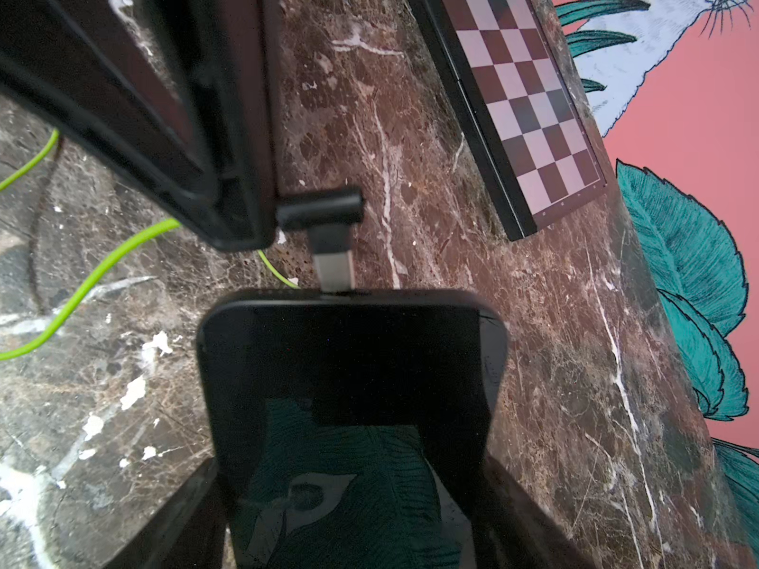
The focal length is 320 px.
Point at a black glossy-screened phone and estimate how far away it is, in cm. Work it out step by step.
Pixel: (350, 386)
Opposite edges: (211, 429), (487, 429)
Apparent size = 487 − 211 = 276 px
Real size ≈ 6.5 cm
Distance = focal length × real size / apparent size = 320 × 6.5 / 276 = 7.5 cm
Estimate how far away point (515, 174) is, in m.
0.270
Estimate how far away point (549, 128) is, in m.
0.305
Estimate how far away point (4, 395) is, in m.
0.138
